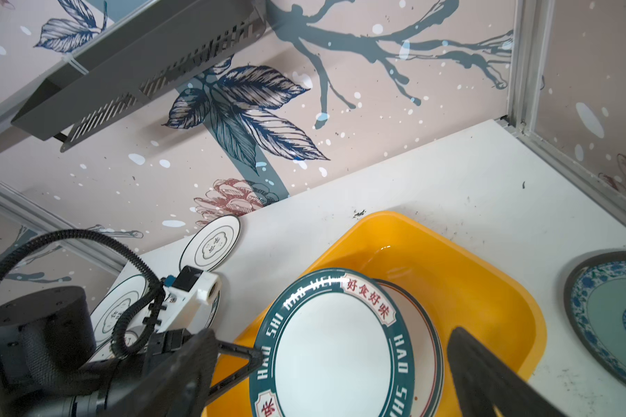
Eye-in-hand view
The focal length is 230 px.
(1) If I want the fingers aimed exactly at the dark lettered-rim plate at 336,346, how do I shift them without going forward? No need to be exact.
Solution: 0.00 metres to the right and 0.16 metres down, then it's aligned.
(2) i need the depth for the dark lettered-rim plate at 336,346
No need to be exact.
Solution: 0.26 metres from the camera.
